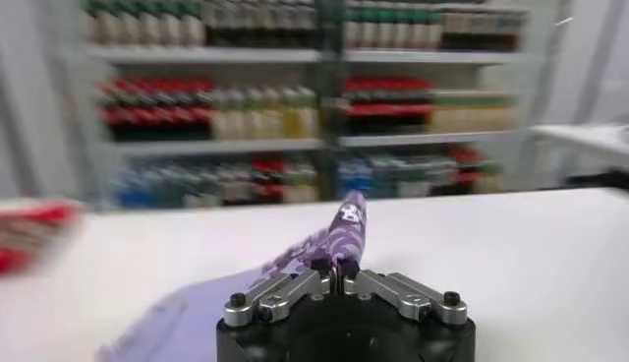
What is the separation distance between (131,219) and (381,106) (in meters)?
1.132

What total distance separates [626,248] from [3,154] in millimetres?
2559

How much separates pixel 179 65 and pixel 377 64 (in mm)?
954

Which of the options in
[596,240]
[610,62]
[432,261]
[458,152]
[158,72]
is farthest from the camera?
[610,62]

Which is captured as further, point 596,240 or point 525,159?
point 525,159

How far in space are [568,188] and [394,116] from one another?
6.261 ft

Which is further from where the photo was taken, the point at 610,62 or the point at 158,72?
the point at 610,62

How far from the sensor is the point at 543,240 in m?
0.535

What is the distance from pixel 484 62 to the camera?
144.9cm

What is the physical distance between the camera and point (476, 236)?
1.786ft

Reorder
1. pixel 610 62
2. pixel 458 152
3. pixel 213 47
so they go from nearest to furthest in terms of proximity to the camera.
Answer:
pixel 213 47 < pixel 458 152 < pixel 610 62

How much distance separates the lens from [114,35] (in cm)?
116.8

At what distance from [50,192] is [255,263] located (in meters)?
2.096

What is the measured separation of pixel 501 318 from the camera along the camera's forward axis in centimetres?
37.5

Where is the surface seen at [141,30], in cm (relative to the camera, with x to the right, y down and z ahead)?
(-63.4, -56.6, 117.4)

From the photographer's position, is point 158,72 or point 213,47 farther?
point 158,72

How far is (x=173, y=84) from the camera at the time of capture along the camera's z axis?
1.290 meters

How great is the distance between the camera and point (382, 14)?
131.5 centimetres

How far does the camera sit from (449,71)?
1771 millimetres

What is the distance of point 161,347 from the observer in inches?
12.56

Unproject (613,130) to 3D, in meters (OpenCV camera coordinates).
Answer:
(1.246, -0.232, 1.338)

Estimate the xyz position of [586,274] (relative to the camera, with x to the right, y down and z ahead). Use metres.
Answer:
(0.382, 0.125, 0.452)

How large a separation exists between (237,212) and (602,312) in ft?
1.802
